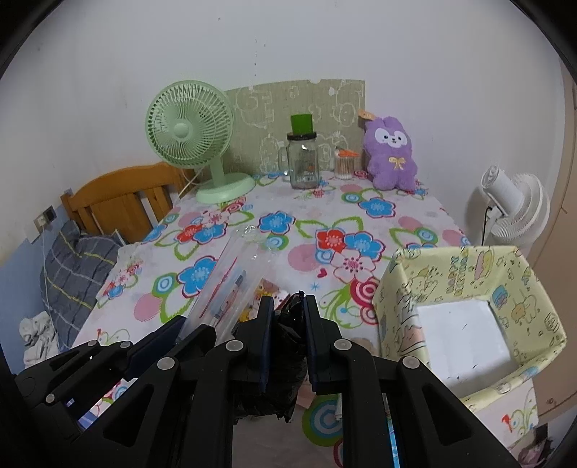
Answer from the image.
Of the yellow patterned box at (465,270) and the crumpled black plastic bag at (285,360), the shallower in depth is the crumpled black plastic bag.
Of the spot at pixel (150,221) and the spot at pixel (372,265), the shallower in depth is the spot at pixel (372,265).
Of the spot at pixel (397,316) and the spot at pixel (395,376), the shallower in depth is the spot at pixel (395,376).
Of the spot at pixel (405,170) and the spot at pixel (144,352), the shallower in depth is the spot at pixel (144,352).
The distance from the camera to the spot at pixel (375,153) comes out to 49.6 cm.
From the yellow patterned box at (465,270) to the crumpled black plastic bag at (285,360) it is 21.7 cm.
The spot at pixel (405,170) and the spot at pixel (397,316) sit about 44.8 cm from each other.
